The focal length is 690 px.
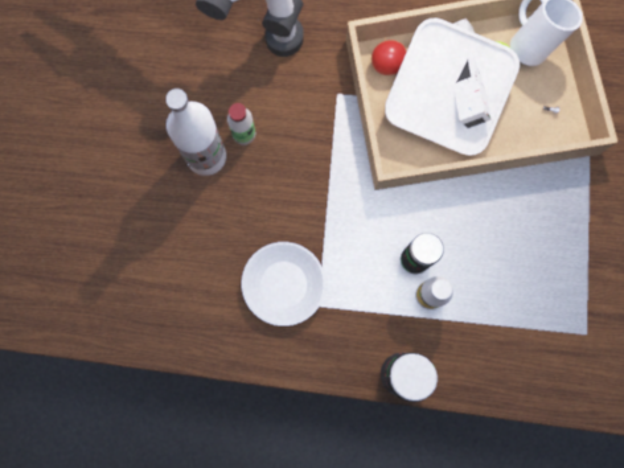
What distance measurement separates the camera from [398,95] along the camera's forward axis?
4.051ft

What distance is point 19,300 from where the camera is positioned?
1240mm

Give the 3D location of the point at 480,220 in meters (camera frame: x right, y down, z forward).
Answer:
(0.297, -0.025, 1.269)

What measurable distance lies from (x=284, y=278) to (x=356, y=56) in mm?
417

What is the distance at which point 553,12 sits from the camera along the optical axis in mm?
1231

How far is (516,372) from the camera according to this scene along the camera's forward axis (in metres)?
1.23

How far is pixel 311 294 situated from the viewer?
1235 millimetres

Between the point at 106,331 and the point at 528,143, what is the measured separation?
2.739 ft

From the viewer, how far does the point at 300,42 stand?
130.0 centimetres

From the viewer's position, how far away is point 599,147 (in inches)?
48.52

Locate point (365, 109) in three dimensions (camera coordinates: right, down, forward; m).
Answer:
(0.093, -0.220, 1.225)

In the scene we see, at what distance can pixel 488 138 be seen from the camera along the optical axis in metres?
1.24

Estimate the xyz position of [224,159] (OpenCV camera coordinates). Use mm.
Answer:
(-164, -139, 1272)

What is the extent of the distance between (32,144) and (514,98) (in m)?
0.91

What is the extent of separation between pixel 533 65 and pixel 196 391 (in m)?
1.17

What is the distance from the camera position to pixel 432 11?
125.6 centimetres
